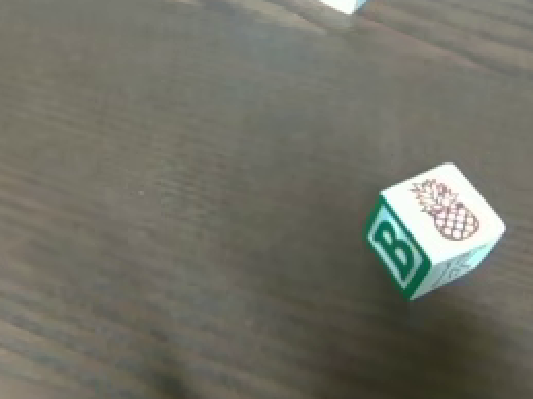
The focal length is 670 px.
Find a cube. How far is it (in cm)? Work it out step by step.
Location: (435, 231)
Opposite edges: (383, 260), (480, 195)
Size in pixels = sqrt((480 - 383)^2 + (260 - 195)^2) = 117 px
Real size ≈ 3.9 cm
Depth = focal length * real size / size in pixels = 670 * 3.9 / 117 = 22.3 cm
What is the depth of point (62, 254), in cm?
23.1
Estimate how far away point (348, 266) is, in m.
0.235
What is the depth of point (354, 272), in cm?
23.3
